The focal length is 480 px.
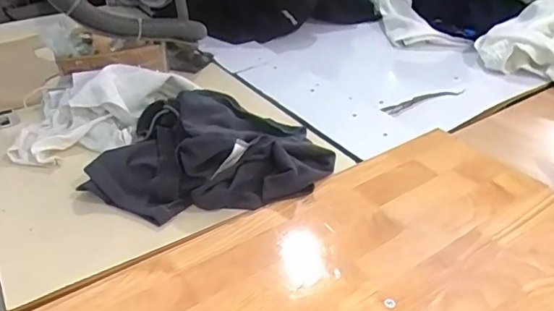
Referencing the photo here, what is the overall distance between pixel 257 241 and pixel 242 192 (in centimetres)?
8.9

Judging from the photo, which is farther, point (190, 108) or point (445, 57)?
point (445, 57)

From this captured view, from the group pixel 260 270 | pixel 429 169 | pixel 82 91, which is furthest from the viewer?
pixel 82 91

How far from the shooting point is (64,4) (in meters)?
0.94

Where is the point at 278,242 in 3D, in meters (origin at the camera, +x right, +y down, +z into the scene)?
(0.001, 0.114, 0.625)

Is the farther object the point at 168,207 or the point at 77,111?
the point at 77,111

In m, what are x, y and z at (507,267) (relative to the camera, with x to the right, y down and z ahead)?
(0.284, 0.138, 0.592)

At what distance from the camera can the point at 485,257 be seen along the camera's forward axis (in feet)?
1.99

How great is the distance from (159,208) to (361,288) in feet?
0.99

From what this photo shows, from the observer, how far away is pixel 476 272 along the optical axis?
1.931 feet

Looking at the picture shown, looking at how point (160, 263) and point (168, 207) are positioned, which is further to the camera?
point (168, 207)

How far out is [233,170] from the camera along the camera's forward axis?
27.81 inches

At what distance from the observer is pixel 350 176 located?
75.0 centimetres

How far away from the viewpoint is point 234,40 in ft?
4.19

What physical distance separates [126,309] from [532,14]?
3.820 ft

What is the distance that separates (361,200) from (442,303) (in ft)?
0.64

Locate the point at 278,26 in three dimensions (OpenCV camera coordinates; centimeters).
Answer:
(0.5, -35.8, 132.9)

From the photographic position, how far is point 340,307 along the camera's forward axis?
0.55 meters

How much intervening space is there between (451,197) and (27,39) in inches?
42.57

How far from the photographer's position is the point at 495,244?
0.62 m

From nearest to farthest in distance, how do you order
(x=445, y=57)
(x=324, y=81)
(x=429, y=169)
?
(x=429, y=169), (x=445, y=57), (x=324, y=81)

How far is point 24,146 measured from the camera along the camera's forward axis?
0.82 meters

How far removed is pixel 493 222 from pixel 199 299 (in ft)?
1.35
